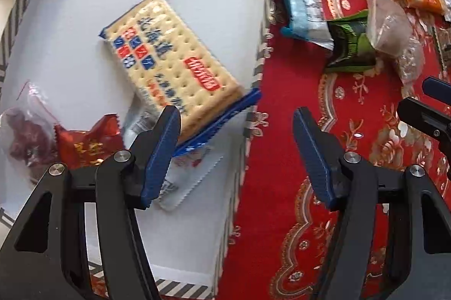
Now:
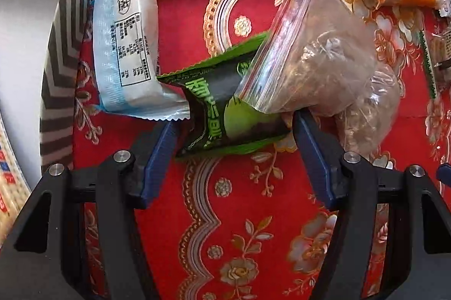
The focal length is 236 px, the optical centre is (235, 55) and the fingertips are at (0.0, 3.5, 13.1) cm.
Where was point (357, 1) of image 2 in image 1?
[397, 2]
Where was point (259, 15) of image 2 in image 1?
[352, 0]
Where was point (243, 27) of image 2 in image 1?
[346, 5]
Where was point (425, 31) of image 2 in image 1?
[436, 27]
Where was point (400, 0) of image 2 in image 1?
[420, 4]
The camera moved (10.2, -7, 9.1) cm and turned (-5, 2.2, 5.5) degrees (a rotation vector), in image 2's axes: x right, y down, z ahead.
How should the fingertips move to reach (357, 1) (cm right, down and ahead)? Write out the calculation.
Match in image 1: (397, 2)
Lens distortion: too large to triangulate
Estimated depth ≈ 16.5 cm
Right of the camera ≈ 9.6 cm
Down from the camera ≈ -4.3 cm
From the fingertips = (right, down, depth) − fingertips = (9.6, -4.3, 16.5) − (0.0, 3.5, 13.1) = (9.6, -7.8, 3.4) cm
Would closing now pinch that exact spot? no
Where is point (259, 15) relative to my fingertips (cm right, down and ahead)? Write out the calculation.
Match in image 1: (352, 0)
Lens distortion: too large to triangulate
Estimated depth ≈ 14.6 cm
Right of the camera = (x − centre x) × depth / focal length = (259 − 235) × 14.6 / 236 = 1.5 cm
Down from the camera = (y − centre y) × depth / focal length = (15 − 55) × 14.6 / 236 = -2.5 cm
From the fingertips = (right, down, depth) − fingertips = (1.5, -2.5, 14.6) − (0.0, 3.5, 13.1) = (1.5, -6.0, 1.5) cm
Would closing now pinch that exact spot? no
